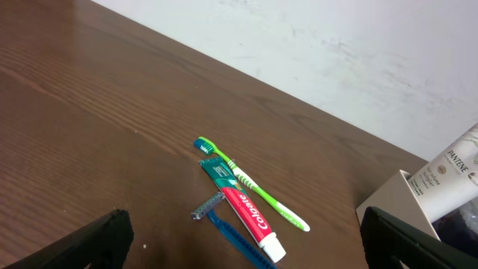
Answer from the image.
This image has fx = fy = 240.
<question>Sweeping right in the camera image, does the gripper travel toward or away from the white tube?</question>
<answer>Toward.</answer>
<question>Do you disagree or agree: the gripper isn't to the right of the white tube in the wrist camera image.</question>
<answer>Agree.</answer>
